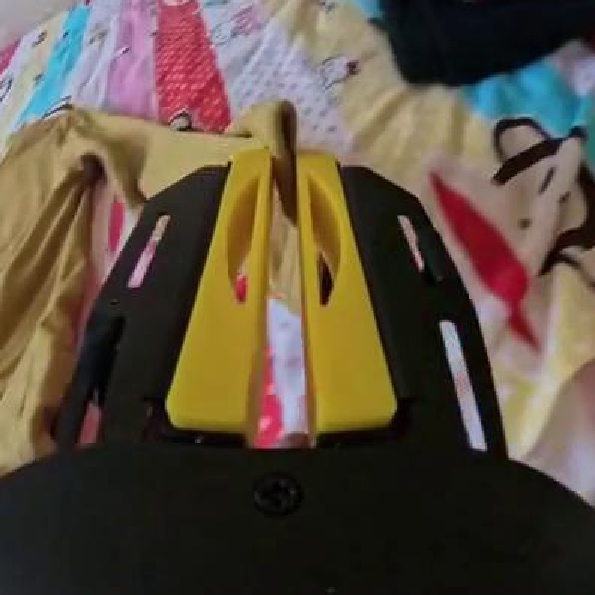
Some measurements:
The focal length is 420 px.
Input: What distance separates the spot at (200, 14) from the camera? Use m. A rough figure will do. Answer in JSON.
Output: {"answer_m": 0.66}
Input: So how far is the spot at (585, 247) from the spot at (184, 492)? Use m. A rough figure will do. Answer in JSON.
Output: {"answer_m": 0.28}
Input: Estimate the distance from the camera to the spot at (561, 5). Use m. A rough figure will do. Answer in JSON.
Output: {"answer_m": 0.28}
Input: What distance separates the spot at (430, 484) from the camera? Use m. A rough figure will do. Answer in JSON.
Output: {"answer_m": 0.06}
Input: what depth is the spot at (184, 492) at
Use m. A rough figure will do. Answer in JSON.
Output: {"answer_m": 0.05}
